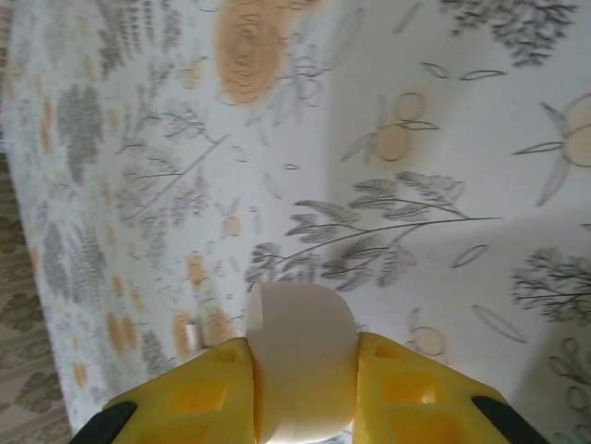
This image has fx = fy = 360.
Depth to the surface at (245, 181), please. No need to be exact.
159 millimetres

How far is the smooth white oval case at (300, 338) from where the picture was taken? No need to be exact.
84 millimetres

How far back from the lens is the surface at (318, 312)? No need to be exact.
89 millimetres

please estimate depth for the surface at (273, 130)
No need to be exact.
141 millimetres

Depth comparison between the surface at (242, 290) and the surface at (493, 327): which is farther?
the surface at (242, 290)

Find the depth of the surface at (559, 72). No need to be exact.
76 millimetres

How far are the surface at (559, 72) and the smooth white oval case at (300, 338) from each other? No need to be exact.
81 millimetres

